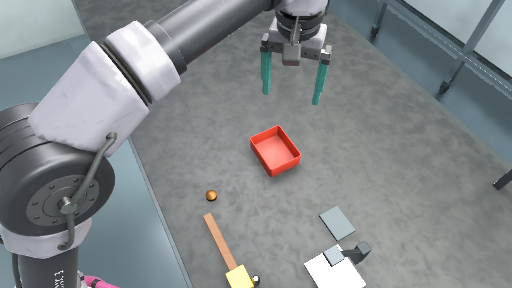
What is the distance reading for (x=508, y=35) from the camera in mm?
2309

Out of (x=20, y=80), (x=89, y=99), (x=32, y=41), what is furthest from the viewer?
(x=32, y=41)

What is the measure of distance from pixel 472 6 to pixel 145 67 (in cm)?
285.5

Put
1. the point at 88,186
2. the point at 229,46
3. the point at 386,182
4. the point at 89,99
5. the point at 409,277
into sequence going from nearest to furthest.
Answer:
the point at 89,99, the point at 88,186, the point at 409,277, the point at 386,182, the point at 229,46

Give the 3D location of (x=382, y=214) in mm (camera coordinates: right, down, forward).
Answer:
(396, 221, 1059)

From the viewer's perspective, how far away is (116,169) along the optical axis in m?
2.21

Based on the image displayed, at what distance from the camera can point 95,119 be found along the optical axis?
12.51 inches

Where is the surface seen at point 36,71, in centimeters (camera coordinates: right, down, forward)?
(-178.4, -58.9, 275.2)

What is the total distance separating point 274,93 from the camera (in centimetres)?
136.2

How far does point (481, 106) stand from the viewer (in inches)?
98.71

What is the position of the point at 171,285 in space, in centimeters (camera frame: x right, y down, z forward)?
(-44.8, 74.9, 179.3)

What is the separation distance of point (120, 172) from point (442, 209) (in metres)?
1.85

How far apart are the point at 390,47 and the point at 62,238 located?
3019 millimetres

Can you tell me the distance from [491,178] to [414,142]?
26.3 cm

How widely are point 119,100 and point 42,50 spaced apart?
3.19m

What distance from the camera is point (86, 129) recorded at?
0.32m

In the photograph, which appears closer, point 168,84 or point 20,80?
point 168,84

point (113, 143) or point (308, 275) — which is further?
point (308, 275)

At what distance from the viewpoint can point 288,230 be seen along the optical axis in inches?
40.59

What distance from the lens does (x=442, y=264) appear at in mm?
970

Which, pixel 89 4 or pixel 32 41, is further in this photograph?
pixel 32 41

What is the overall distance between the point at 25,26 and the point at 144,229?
2.06 metres

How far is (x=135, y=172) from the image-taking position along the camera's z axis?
2.20m
